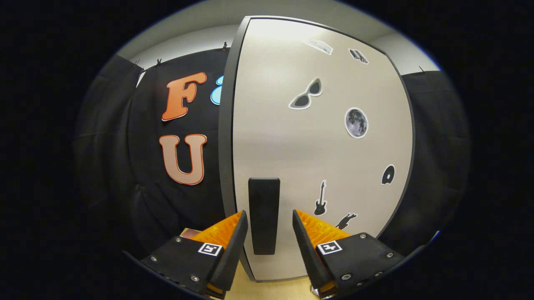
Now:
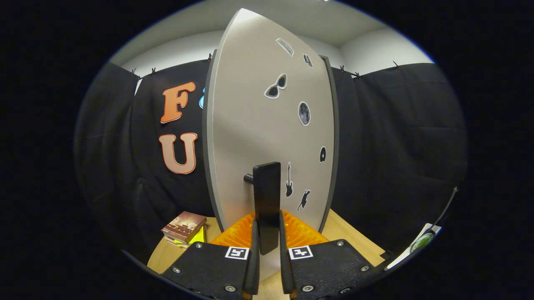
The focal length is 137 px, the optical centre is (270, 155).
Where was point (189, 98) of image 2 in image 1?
[197, 91]
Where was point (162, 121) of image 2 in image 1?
[163, 118]
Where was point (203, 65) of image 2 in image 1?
[217, 54]
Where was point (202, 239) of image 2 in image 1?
hidden
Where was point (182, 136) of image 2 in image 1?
[188, 139]
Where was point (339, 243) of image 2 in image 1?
on the gripper
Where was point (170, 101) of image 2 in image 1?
[174, 95]
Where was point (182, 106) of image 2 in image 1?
[189, 100]
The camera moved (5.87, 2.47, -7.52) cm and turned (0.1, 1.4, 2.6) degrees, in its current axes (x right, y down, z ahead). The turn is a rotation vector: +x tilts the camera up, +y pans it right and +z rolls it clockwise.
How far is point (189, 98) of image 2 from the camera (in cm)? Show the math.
Same point in image 1: (197, 91)
Lens distortion: too large to triangulate
Depth ≈ 62.0 cm
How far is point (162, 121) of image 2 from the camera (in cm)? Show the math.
Same point in image 1: (163, 118)
Lens distortion: too large to triangulate
Depth ≈ 60.7 cm
